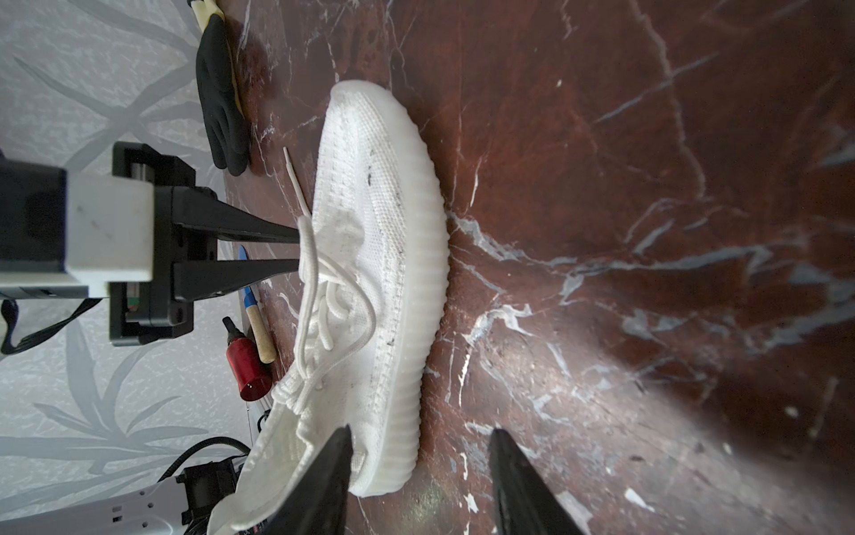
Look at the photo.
<question>If the image were flipped left-to-right, on which side of the black glove would the sneaker be, left or right?
[A] right
[B] left</question>
<answer>[B] left</answer>
<question>Tap the sneaker on its right side, camera view. Does the sneaker end up farther or closer, relative to the black glove?
[A] farther
[B] closer</question>
<answer>[B] closer</answer>
<question>If both were identical tools, which would look larger to this wrist camera, the sneaker or the black glove?
[A] the black glove
[B] the sneaker</question>
<answer>[B] the sneaker</answer>
<question>Sorting items by how far they are from the camera, closest first, does the sneaker come after the black glove?
[A] yes
[B] no</question>
<answer>[B] no</answer>
